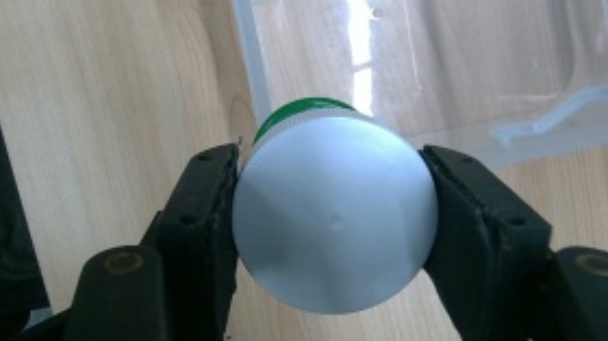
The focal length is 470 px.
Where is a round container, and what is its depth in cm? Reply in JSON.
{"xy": [335, 216], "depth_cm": 8.8}
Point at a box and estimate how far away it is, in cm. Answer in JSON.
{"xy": [520, 20], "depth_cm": 27.0}
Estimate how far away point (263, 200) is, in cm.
8.8
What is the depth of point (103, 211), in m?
0.27
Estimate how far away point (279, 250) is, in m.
0.09
